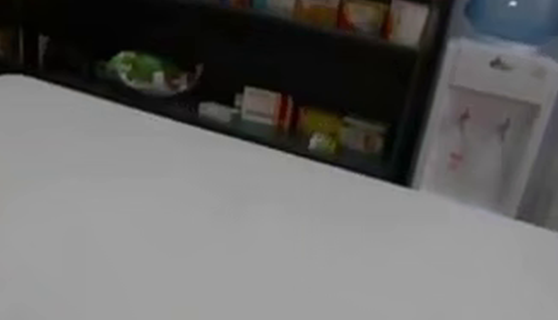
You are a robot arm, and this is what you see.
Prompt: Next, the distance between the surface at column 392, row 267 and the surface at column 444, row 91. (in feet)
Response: 3.7

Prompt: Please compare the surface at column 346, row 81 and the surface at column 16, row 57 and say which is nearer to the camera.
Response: surface at column 346, row 81

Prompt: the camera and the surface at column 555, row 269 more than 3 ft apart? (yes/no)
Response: No

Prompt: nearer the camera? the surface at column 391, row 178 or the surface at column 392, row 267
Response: surface at column 392, row 267

